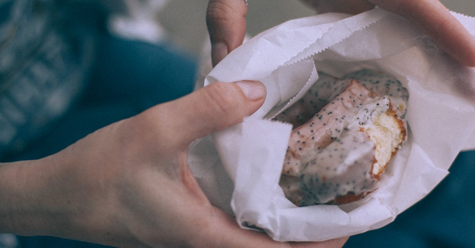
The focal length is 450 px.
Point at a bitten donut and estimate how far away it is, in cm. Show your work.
Location: (342, 137)
Opposite edges: (294, 203), (387, 76)
Span in the image = sqrt((387 - 294)^2 + (203 - 76)^2) = 157 px
Actual span ≈ 8.0 cm
Distance from the camera = focal length * actual span / span in the image = 450 * 8.0 / 157 = 22.9 cm
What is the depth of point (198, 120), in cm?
19.3
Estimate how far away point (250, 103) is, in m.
0.206
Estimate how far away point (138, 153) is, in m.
0.194
